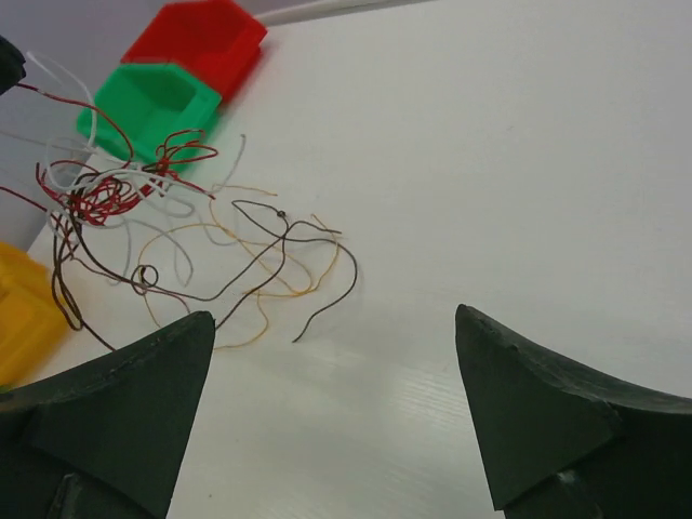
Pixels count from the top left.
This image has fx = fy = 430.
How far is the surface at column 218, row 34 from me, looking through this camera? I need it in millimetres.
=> ~625 mm.
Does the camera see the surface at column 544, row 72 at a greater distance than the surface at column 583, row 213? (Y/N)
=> Y.
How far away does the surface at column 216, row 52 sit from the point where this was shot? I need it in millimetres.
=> ~651 mm.
